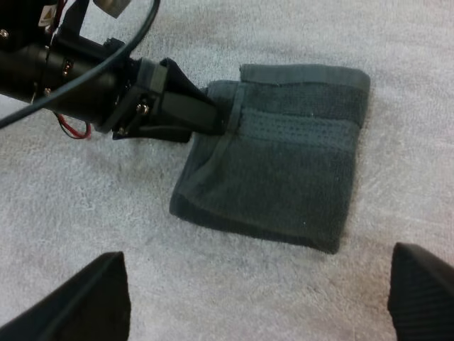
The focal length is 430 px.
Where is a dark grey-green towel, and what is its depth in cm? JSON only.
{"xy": [273, 179], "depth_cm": 37.8}
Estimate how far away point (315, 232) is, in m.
0.361
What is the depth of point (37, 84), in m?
0.312
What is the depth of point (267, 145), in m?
0.387
